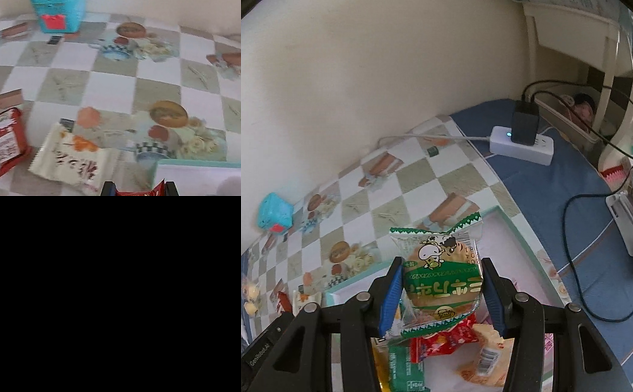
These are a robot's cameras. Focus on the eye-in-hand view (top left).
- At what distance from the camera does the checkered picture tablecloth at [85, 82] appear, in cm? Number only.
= 28.1
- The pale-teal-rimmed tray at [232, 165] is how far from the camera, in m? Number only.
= 0.198
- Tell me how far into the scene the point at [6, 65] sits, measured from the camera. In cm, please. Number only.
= 30.0
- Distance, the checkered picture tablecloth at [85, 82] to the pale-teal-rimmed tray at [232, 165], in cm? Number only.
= 22.0
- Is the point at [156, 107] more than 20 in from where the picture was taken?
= No.
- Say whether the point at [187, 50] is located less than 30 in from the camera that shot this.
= Yes.
